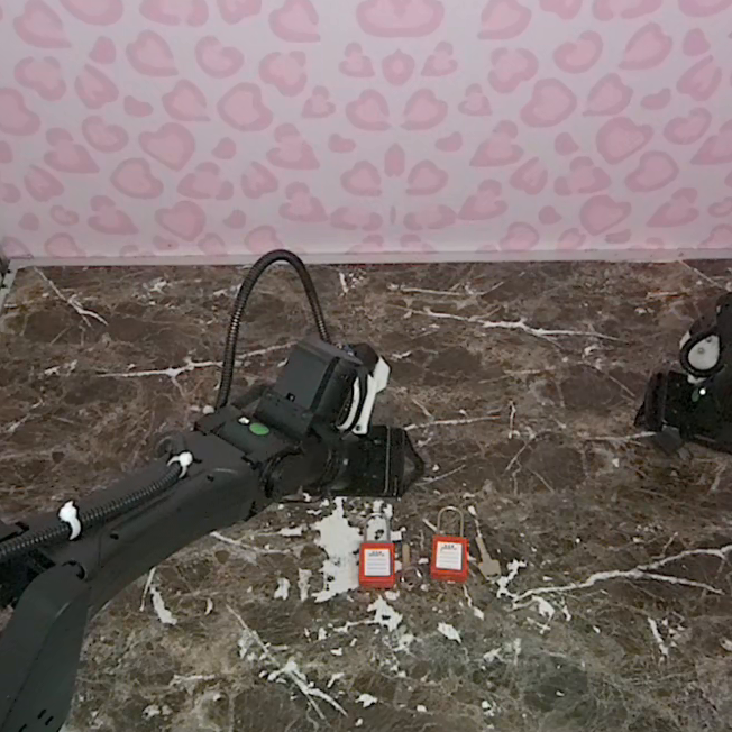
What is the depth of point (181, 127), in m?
1.10
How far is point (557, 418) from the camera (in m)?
1.05
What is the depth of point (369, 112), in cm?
108.5
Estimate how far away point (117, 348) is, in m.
1.14
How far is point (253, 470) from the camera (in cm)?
61.6
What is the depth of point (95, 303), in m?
1.19
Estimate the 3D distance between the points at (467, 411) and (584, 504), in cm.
18.1
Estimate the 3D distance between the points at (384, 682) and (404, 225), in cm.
63.6
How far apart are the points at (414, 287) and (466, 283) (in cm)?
7.5
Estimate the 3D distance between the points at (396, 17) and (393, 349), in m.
0.42
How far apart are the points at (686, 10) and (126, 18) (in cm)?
65.7
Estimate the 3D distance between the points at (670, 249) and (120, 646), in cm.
93.1
